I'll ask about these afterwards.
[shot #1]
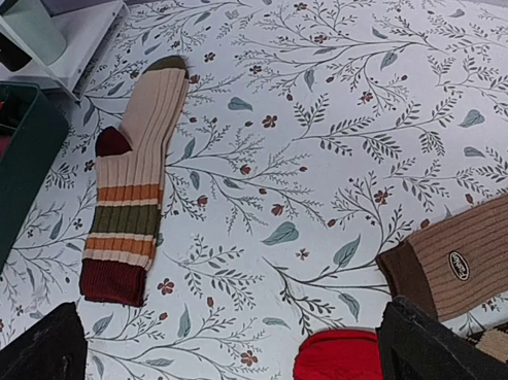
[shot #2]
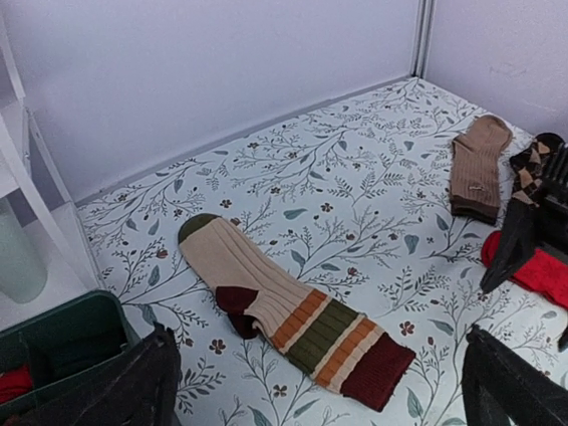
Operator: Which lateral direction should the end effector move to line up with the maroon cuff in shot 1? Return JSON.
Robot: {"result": "left"}
